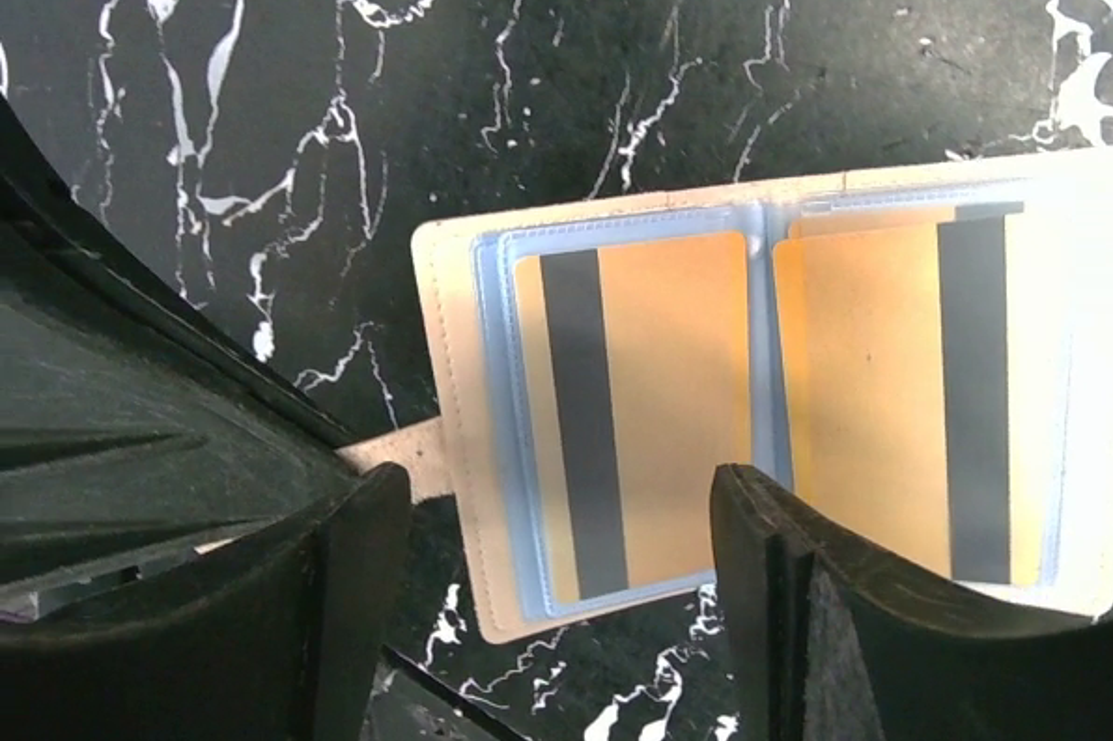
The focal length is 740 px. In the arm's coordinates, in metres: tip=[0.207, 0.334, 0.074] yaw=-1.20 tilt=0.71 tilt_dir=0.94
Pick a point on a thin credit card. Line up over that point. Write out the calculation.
Thin credit card: pixel (632, 329)
Spot straight below the gripper: (586, 453)
Gap right in the image: about 0.008 m
Gap up in the image: about 0.027 m
Image right, in the arm's axes = (cos(yaw), sin(yaw)) = (cos(-1.20), sin(-1.20)) = (0.362, -0.932)
Image up, in the arm's axes = (-sin(yaw), cos(yaw)) = (0.932, 0.362)
Move = gap right * image right + gap up * image up = 0.008 * (0.362, -0.932) + 0.027 * (0.932, 0.362) = (0.028, 0.002) m
Target = tip + move = (0.207, 0.334) + (0.028, 0.002) = (0.235, 0.336) m
Distance to move = sqrt(0.028^2 + 0.002^2) = 0.028 m
Lined up to begin with (within 0.02 m)? 0.028 >= 0.02, so no
